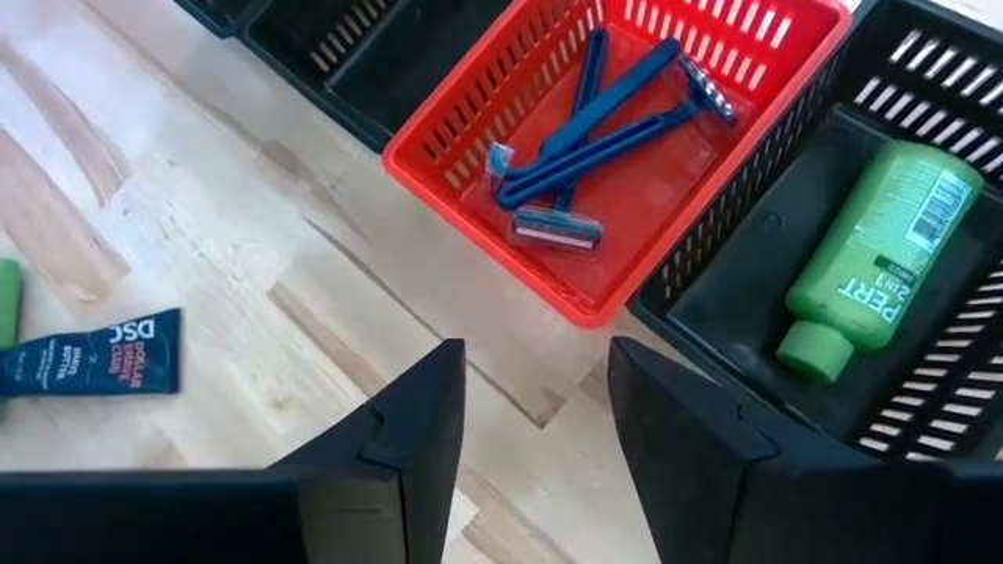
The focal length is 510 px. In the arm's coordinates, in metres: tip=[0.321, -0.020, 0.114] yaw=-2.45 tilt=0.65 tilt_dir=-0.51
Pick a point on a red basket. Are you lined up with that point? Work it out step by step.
Red basket: at (470, 179)
Going straight down, the gripper lands at: (597, 390)
Offset right in the image: about -0.057 m
Offset up in the image: about 0.103 m
Image right, in the arm's axes = (cos(yaw), sin(yaw)) = (cos(-2.45), sin(-2.45)) = (-0.770, -0.638)
Image up, in the arm's axes = (-sin(yaw), cos(yaw)) = (0.638, -0.770)
Move = offset right * image right + offset up * image up = -0.057 * (-0.770, -0.638) + 0.103 * (0.638, -0.770) = (0.110, -0.043) m
Target = tip + move = (0.321, -0.020) + (0.110, -0.043) = (0.431, -0.063) m
Length of the move = sqrt(0.110^2 + (-0.043)^2) = 0.118 m
Lined up (within 0.02 m)? 0.118 >= 0.02, so no
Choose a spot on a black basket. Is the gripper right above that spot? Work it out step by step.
Black basket: at (942, 94)
Going straight down, the gripper lands at: (597, 390)
Offset right in the image: about 0.139 m
Offset up in the image: about 0.112 m
Image right, in the arm's axes = (cos(yaw), sin(yaw)) = (cos(-2.45), sin(-2.45)) = (-0.770, -0.638)
Image up, in the arm's axes = (-sin(yaw), cos(yaw)) = (0.638, -0.770)
Move = offset right * image right + offset up * image up = 0.139 * (-0.770, -0.638) + 0.112 * (0.638, -0.770) = (-0.036, -0.175) m
Target = tip + move = (0.321, -0.020) + (-0.036, -0.175) = (0.285, -0.195) m
Length of the move = sqrt((-0.036)^2 + (-0.175)^2) = 0.179 m
Lined up (within 0.02 m)? 0.179 >= 0.02, so no
